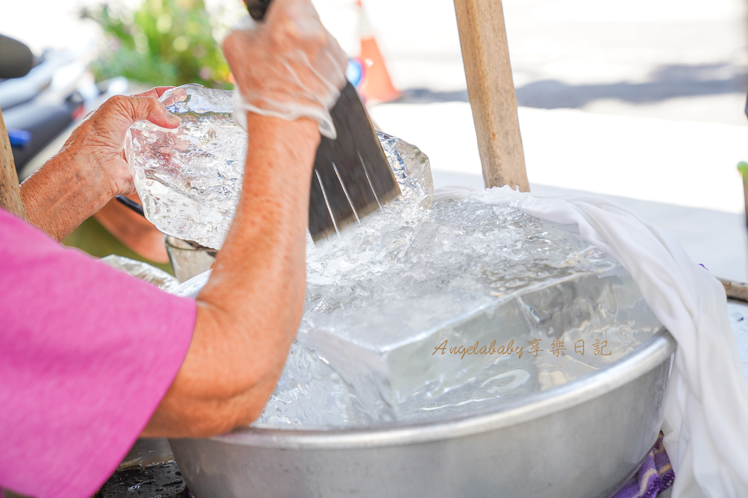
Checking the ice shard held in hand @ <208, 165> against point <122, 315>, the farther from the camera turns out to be the ice shard held in hand @ <208, 165>.
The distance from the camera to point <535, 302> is 59 cm.
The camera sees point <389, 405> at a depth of 56 cm.
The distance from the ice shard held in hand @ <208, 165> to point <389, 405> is 28 cm.
